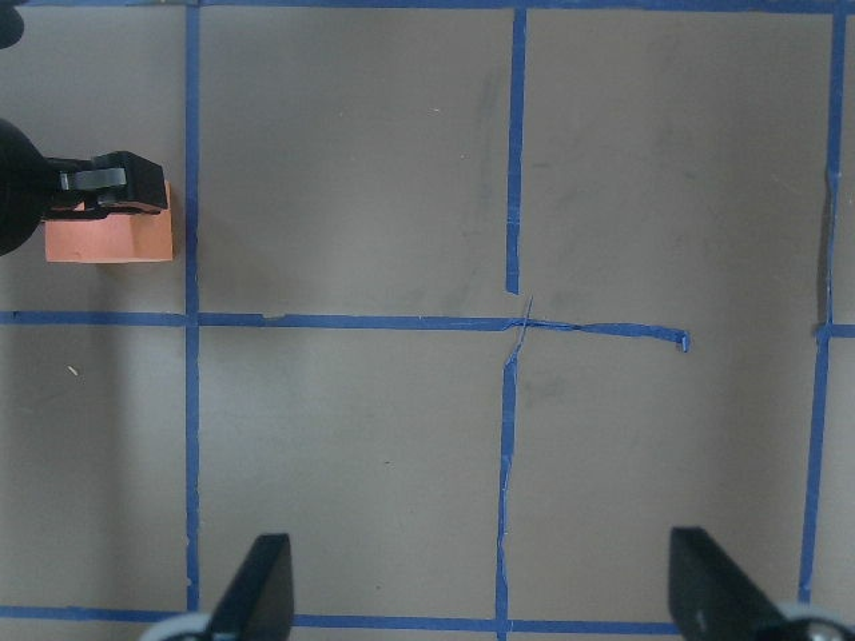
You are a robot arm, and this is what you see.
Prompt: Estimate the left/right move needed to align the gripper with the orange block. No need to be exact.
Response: 21 centimeters to the left

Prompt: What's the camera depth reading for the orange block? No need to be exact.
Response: around 42 centimeters

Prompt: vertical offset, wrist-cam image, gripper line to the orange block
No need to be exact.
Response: 9 centimeters up

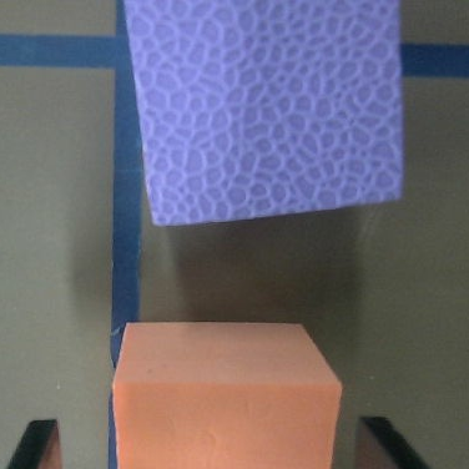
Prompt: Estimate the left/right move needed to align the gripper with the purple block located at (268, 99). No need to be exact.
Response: 1 centimeter to the right

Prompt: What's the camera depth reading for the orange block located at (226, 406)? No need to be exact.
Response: around 15 centimeters

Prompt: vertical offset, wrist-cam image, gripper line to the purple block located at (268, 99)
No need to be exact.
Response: 9 centimeters up

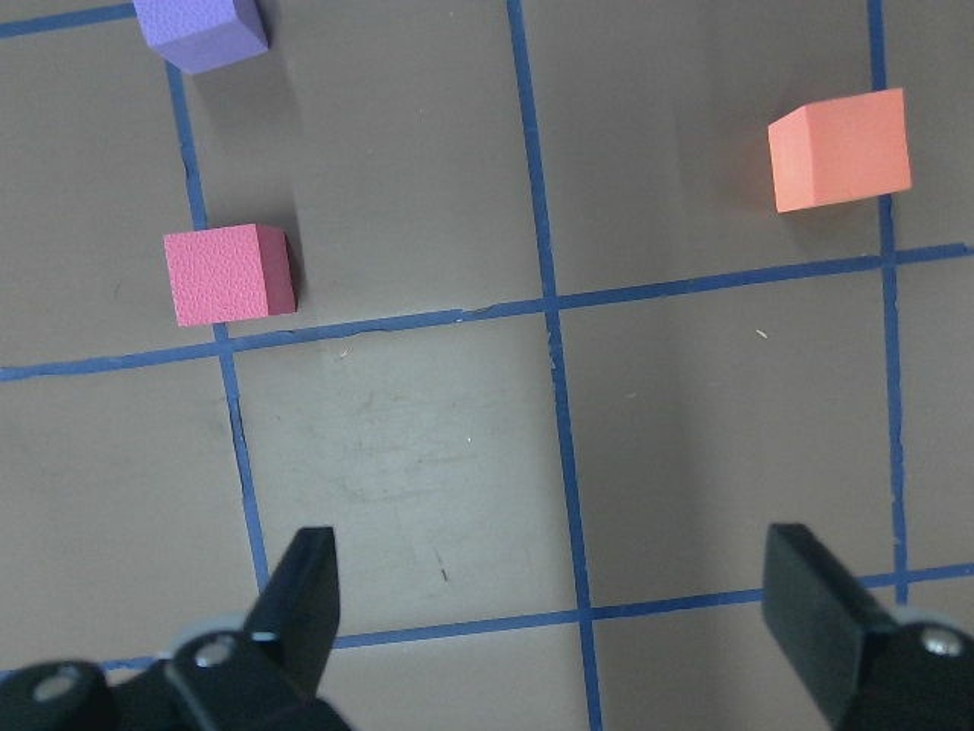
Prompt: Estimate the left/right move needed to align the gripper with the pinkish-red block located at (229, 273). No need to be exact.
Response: 19 centimeters to the left

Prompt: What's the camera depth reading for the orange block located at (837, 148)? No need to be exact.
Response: around 44 centimeters

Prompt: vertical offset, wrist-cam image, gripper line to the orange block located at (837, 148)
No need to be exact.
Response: 11 centimeters up

